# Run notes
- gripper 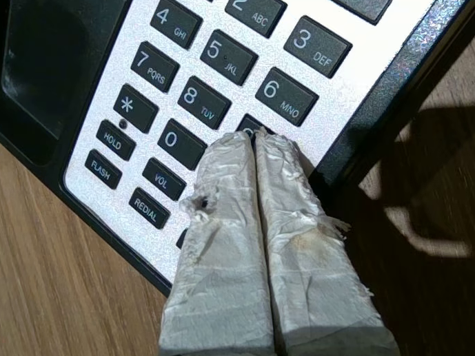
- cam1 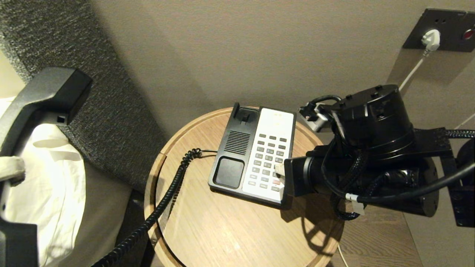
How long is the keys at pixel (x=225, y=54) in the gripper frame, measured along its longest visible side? Estimated 1.4 centimetres.
